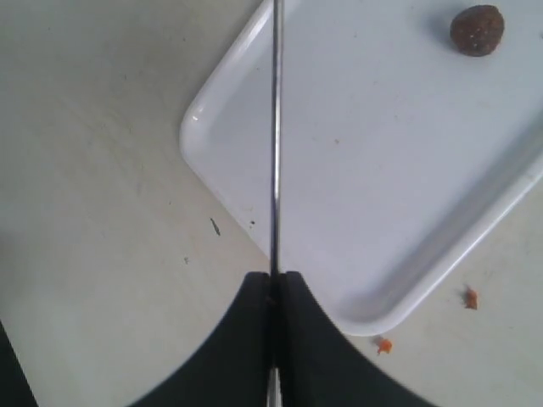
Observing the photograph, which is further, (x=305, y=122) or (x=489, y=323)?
(x=305, y=122)

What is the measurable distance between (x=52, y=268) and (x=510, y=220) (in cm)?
34.8

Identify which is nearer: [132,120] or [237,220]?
[237,220]

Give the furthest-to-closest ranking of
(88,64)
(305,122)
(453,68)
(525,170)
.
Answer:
(88,64), (305,122), (453,68), (525,170)

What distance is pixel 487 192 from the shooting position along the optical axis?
194 millimetres

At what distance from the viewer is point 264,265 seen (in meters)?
0.25

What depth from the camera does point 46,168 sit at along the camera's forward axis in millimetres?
398

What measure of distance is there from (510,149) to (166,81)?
24.3 cm

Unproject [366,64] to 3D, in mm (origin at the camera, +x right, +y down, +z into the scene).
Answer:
(55, -70, 239)

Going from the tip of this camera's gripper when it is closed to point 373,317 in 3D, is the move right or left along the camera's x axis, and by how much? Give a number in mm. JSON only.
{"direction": "right", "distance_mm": 50}

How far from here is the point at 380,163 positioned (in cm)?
22.5

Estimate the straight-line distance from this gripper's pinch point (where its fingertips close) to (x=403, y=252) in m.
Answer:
0.11

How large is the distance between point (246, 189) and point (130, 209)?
0.11 m

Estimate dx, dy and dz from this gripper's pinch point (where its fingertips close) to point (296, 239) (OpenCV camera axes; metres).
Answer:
(0.014, -0.003, 0.122)

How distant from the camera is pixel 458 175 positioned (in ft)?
0.67

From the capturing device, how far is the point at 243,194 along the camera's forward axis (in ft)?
0.88

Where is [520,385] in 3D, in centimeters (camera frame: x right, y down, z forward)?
(10.6, 8.4, 17.8)

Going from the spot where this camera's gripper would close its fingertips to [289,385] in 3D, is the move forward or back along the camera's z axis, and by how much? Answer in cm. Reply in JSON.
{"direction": "back", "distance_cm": 3.7}

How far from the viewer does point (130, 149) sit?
33.8cm

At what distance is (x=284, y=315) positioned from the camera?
0.305ft

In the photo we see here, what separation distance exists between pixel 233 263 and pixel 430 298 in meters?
0.12

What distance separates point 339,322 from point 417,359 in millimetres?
40

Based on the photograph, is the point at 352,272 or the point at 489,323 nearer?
the point at 489,323

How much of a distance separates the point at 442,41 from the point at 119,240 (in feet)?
0.85

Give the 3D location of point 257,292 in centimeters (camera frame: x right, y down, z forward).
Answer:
(-0.3, 2.6, 10.1)

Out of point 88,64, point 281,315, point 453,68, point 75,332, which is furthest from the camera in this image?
point 88,64

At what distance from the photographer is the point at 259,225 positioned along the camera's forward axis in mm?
256
